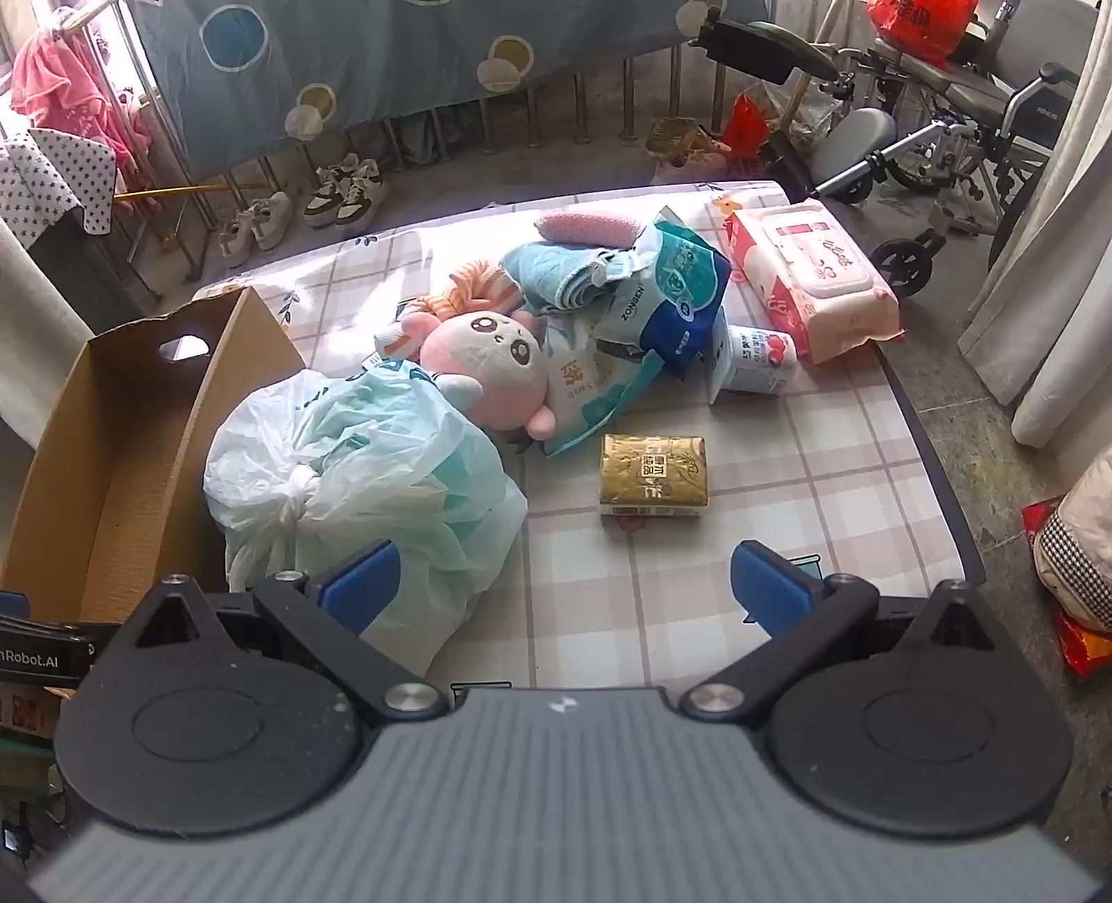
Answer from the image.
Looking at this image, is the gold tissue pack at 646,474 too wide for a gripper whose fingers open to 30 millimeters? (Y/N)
Y
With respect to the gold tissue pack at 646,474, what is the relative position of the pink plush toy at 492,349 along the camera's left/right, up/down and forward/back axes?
Left by 108 millimeters, then up by 88 millimeters, then forward by 8 millimeters
